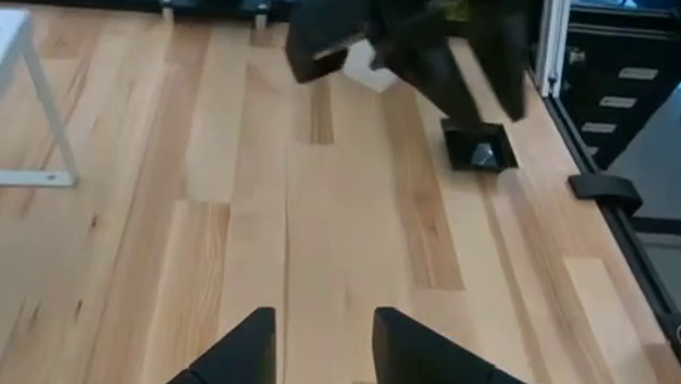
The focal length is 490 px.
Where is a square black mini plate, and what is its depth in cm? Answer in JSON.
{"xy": [478, 145], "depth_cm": 44.6}
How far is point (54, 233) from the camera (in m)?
0.360
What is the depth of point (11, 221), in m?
0.363
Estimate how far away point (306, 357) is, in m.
0.315
